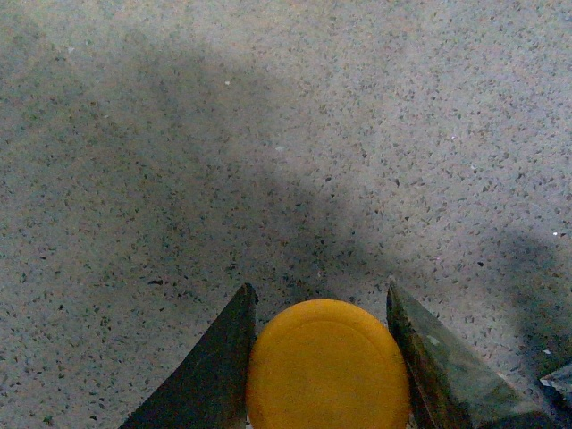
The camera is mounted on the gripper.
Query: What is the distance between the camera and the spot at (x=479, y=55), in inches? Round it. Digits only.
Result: 8
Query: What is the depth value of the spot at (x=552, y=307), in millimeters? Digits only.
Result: 153
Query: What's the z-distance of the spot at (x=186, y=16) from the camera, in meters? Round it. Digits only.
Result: 0.24
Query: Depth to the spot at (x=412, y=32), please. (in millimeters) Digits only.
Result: 220
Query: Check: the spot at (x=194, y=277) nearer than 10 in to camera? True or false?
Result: True
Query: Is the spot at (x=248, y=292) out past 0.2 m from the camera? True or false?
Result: False
